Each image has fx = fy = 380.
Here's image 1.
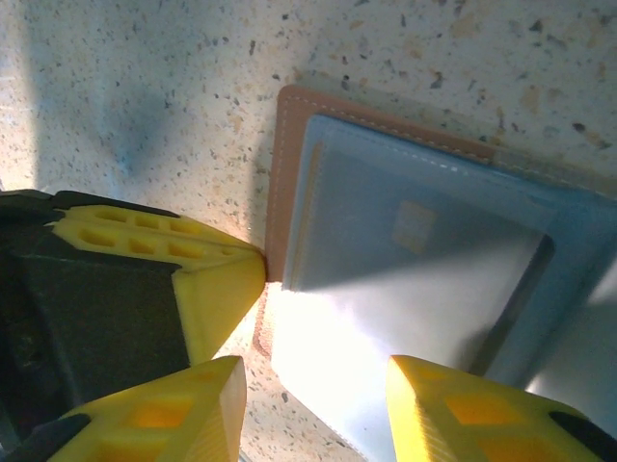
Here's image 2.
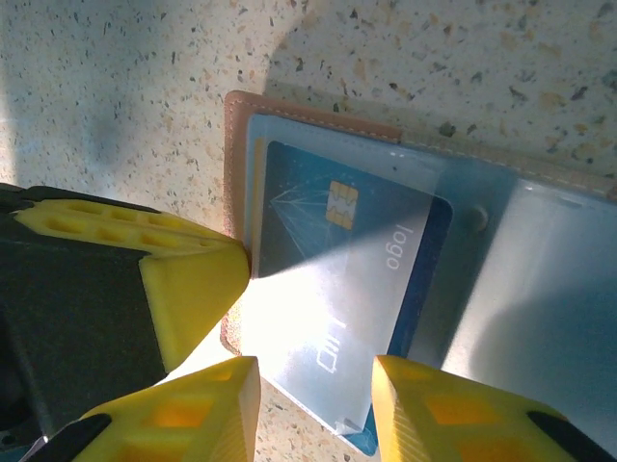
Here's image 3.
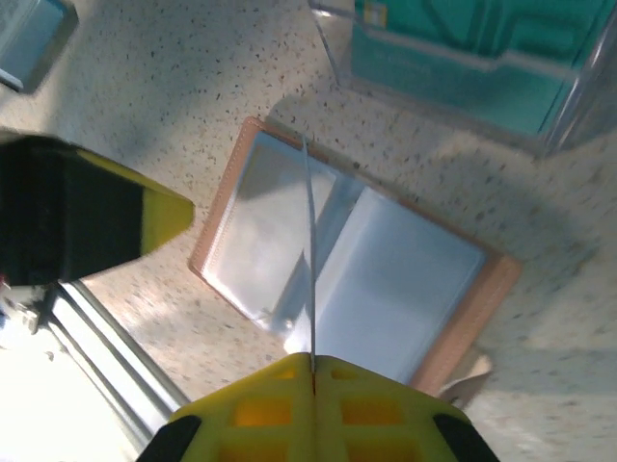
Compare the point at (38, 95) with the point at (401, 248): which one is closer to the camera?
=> the point at (401, 248)
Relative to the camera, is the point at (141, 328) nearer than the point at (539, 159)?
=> nope
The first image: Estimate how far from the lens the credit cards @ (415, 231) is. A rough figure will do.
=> approximately 0.09 m
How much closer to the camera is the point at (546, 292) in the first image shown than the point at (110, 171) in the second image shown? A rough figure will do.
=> 0.11 m
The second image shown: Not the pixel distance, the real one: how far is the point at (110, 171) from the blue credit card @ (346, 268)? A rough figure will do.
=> approximately 0.14 m
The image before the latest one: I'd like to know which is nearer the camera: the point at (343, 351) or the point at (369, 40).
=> the point at (369, 40)
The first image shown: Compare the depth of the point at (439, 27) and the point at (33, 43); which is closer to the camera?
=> the point at (439, 27)
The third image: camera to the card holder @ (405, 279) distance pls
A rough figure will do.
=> approximately 0.17 m
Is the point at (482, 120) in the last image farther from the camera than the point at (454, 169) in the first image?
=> yep
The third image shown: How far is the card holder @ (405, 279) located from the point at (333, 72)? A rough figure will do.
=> approximately 0.11 m
